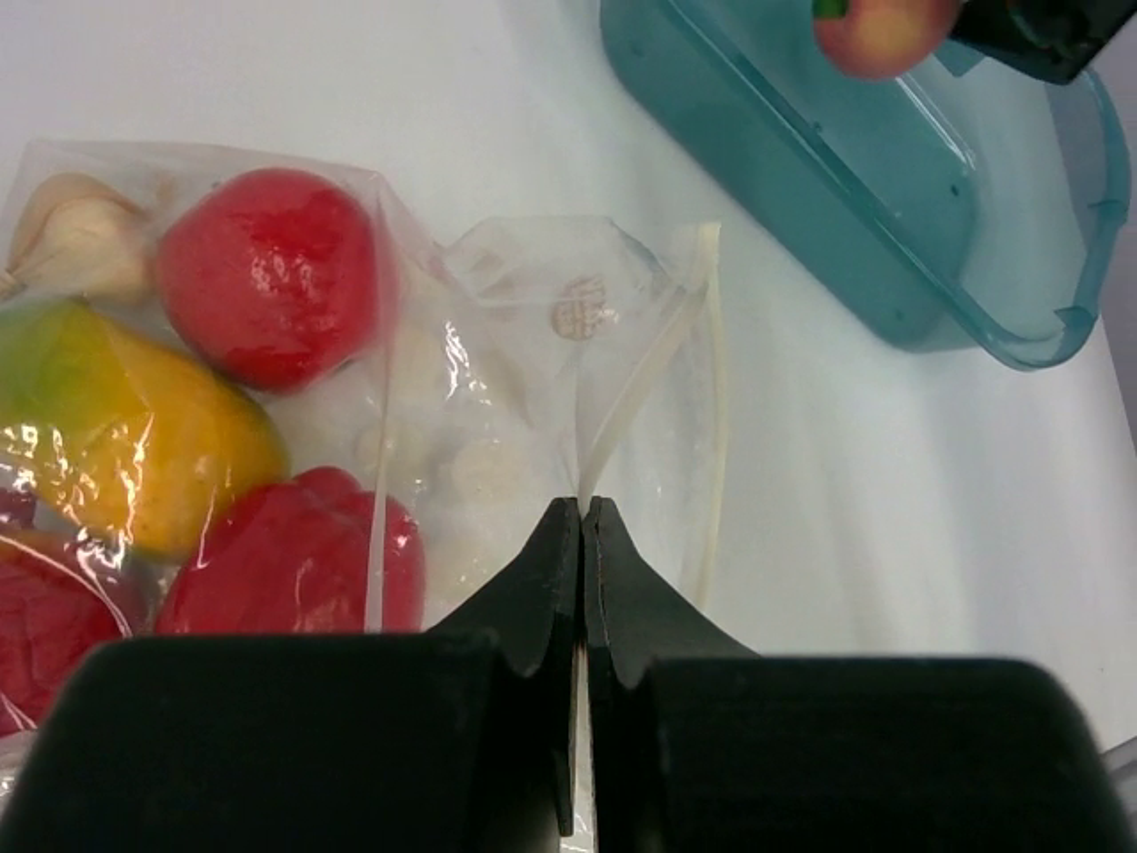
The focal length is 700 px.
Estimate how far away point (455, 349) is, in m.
0.284
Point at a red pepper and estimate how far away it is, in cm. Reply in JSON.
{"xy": [294, 560], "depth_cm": 21.2}
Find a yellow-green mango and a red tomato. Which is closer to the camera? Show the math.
Yellow-green mango: at (107, 427), depth ~ 19.2 cm
Red tomato: at (270, 276), depth ~ 21.6 cm
Comparison: 19.2 < 21.6
Closer: yellow-green mango
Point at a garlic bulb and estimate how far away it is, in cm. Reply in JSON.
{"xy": [71, 240], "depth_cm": 22.8}
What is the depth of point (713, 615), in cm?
35.3
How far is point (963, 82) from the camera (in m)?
0.482
